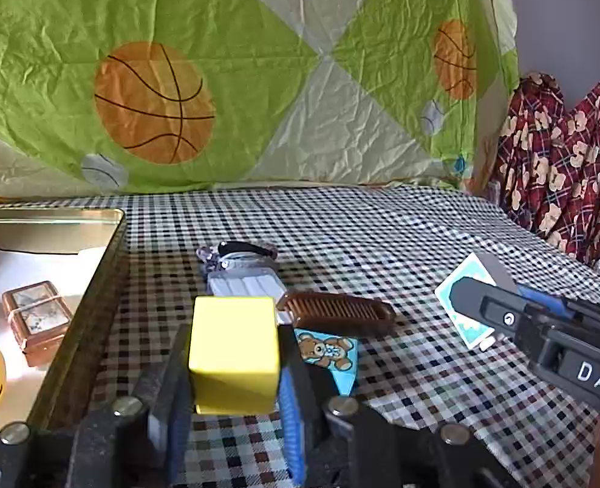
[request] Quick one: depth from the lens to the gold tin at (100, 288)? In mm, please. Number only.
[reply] 198
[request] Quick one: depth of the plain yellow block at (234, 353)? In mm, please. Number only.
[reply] 97
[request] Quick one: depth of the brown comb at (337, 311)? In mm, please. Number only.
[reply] 239
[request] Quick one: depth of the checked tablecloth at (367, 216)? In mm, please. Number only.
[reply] 507
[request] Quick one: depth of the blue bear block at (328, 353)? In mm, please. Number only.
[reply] 196
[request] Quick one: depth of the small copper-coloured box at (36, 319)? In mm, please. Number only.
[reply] 182
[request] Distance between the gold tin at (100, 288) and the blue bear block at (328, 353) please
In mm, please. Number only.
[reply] 138
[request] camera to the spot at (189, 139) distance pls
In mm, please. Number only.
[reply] 449
